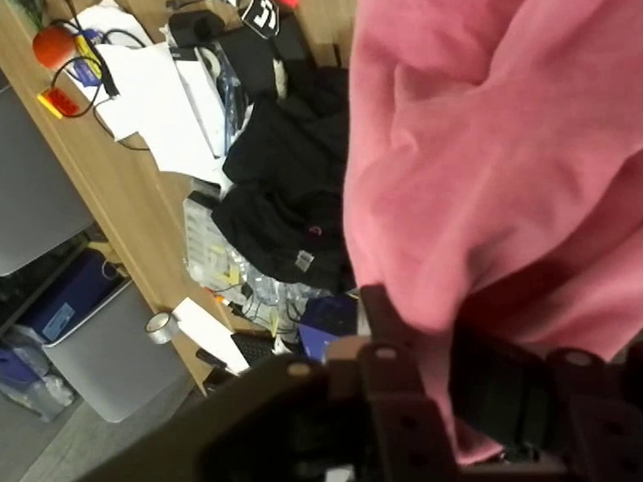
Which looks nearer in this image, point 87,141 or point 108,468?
point 108,468

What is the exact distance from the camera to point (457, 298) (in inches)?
5.62

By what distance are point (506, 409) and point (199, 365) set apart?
2032 millimetres

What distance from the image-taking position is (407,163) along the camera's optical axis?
0.156 m

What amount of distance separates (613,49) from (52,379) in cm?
375.5

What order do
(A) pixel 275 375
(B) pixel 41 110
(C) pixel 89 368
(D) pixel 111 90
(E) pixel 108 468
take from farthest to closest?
1. (C) pixel 89 368
2. (B) pixel 41 110
3. (D) pixel 111 90
4. (A) pixel 275 375
5. (E) pixel 108 468

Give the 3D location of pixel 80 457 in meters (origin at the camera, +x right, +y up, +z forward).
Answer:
(-1.345, -1.209, 3.399)

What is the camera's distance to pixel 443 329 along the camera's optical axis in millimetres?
142

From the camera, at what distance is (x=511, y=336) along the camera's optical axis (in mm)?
160

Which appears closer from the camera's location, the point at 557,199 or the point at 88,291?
the point at 557,199

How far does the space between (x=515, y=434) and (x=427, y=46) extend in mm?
113

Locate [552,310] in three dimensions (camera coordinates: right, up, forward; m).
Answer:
(0.058, -0.018, 0.160)

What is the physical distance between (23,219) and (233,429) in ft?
5.690

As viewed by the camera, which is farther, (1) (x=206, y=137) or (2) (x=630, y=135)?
(1) (x=206, y=137)

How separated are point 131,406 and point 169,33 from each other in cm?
141.5

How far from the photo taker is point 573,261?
0.161 meters

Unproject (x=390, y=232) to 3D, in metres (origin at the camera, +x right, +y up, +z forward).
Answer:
(0.017, 0.002, 0.152)

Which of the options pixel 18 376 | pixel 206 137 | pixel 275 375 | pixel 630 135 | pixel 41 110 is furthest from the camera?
pixel 18 376

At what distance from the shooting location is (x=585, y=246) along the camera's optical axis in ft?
0.525

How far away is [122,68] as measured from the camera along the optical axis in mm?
1135

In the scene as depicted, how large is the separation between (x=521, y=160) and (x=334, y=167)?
753 millimetres

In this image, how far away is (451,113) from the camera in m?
0.157

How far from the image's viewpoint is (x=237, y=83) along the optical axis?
1.010 metres
